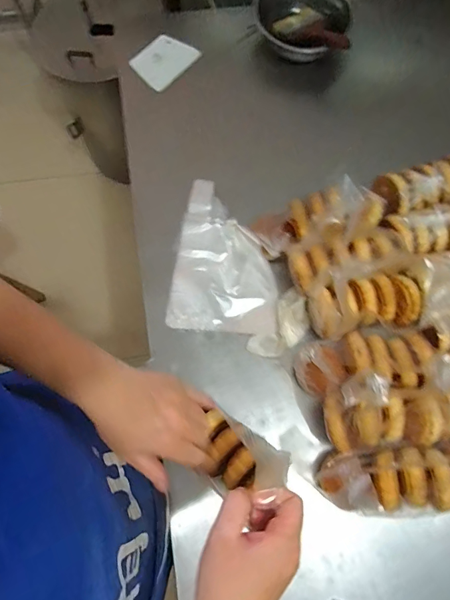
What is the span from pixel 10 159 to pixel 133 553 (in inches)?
69.27

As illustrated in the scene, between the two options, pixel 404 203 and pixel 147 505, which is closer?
pixel 147 505

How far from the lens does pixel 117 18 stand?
3.772ft

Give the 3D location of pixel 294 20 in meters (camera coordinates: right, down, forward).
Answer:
(0.148, -0.595, 0.825)

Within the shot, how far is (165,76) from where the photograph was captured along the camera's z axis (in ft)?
2.560

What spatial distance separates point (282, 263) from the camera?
66.7cm

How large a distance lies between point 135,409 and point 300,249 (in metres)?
0.326

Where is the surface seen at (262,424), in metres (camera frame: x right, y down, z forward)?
(0.059, 0.194, 0.596)

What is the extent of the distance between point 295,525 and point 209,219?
0.510 m

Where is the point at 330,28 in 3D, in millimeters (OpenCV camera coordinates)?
(215, -553, 788)

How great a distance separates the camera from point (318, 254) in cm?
56.0

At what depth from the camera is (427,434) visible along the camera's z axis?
526mm

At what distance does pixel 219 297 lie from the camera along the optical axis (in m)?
0.639

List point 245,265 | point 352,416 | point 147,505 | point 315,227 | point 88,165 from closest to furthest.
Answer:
1. point 147,505
2. point 352,416
3. point 315,227
4. point 245,265
5. point 88,165

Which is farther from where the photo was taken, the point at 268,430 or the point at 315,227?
the point at 268,430

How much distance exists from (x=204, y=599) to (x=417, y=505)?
14.06 inches

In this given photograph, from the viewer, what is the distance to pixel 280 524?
1.020ft

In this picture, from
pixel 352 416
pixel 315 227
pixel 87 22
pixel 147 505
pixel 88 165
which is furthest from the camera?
pixel 88 165

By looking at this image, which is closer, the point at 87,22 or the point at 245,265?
the point at 245,265

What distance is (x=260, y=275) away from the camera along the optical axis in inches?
26.08

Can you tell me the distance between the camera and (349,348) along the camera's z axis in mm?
566

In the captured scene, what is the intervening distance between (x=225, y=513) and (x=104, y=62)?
1340mm

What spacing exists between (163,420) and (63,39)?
1318 mm
